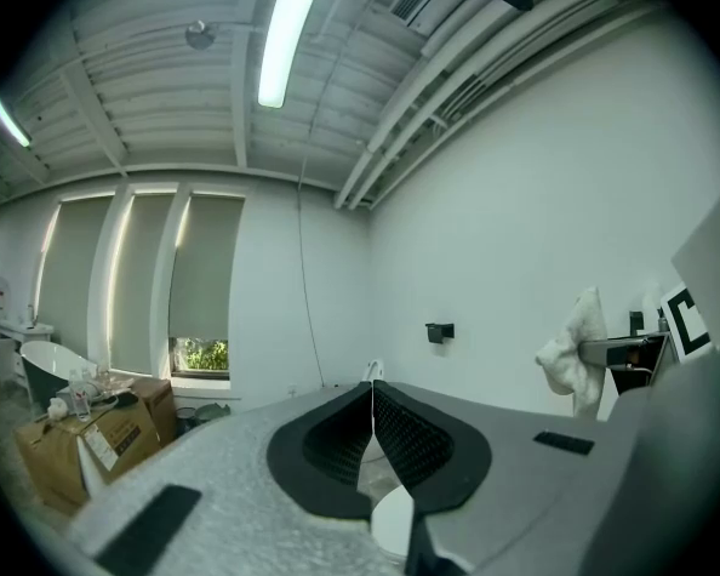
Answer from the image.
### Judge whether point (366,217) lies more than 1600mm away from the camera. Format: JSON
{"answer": true}

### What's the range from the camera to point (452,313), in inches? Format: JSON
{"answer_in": 45}

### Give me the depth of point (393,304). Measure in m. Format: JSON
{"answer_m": 1.76}

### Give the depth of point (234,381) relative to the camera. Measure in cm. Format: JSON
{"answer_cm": 148}

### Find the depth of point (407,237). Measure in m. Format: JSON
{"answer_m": 1.63}

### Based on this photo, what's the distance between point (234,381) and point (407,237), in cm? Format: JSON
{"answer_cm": 217}

